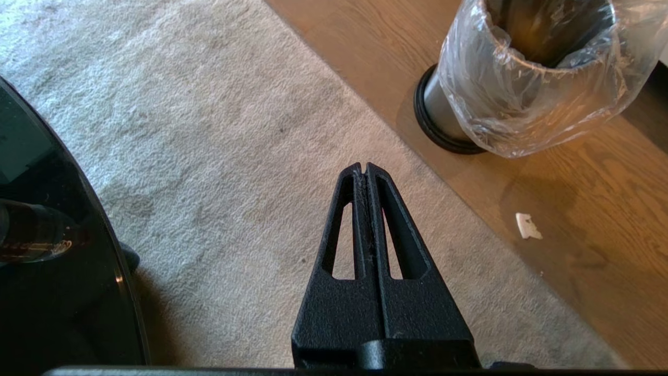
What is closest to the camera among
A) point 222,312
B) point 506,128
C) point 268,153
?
point 506,128

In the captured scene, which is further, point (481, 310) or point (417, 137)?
point (417, 137)

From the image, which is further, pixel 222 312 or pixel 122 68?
pixel 122 68

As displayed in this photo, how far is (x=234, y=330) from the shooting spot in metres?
0.660

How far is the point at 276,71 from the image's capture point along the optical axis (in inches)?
30.70

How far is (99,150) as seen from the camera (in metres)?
0.731

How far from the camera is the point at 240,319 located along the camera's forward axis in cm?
66.5

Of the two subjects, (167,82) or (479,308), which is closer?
(479,308)

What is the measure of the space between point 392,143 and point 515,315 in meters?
0.430

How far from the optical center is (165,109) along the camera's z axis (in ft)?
2.468

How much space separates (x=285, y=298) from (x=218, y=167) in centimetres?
30.5

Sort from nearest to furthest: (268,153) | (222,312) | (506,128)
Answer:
(506,128), (222,312), (268,153)

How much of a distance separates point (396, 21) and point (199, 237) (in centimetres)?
67.6

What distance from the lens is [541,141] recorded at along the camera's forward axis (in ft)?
1.693

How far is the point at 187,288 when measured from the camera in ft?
2.211

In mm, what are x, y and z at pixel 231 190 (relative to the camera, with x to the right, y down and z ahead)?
(-211, -11, 717)

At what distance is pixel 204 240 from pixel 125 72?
432mm

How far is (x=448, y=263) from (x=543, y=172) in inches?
11.84

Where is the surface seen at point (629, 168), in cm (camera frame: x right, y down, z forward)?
(66.2, -6.0, 75.4)

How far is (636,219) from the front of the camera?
0.731m

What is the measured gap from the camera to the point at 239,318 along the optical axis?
0.665 metres

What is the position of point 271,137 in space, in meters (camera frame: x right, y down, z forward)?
(-0.134, -0.126, 0.744)

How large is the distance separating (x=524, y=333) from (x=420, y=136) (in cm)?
45.2
